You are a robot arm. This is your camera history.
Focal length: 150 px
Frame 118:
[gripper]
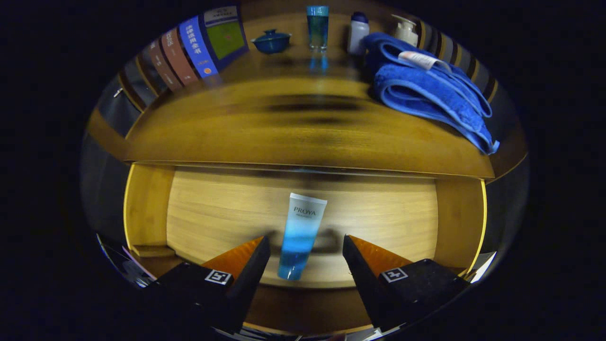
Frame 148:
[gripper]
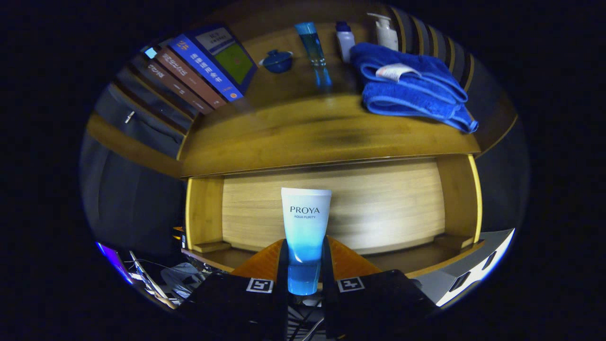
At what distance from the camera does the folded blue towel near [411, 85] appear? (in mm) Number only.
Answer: 119
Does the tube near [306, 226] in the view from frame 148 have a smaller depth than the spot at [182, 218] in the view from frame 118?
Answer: yes
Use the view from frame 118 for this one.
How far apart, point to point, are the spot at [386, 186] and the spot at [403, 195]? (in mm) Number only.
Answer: 29
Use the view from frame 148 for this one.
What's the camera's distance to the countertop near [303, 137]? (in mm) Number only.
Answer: 203
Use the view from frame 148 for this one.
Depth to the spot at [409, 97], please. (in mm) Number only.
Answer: 130
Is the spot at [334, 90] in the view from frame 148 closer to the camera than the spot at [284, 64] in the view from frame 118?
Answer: no
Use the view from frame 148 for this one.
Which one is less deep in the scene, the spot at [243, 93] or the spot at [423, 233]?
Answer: spot at [423, 233]
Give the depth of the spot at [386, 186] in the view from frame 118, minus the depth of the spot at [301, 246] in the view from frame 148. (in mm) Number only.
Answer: 54
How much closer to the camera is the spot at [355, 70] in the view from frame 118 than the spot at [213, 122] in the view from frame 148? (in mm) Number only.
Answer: 142
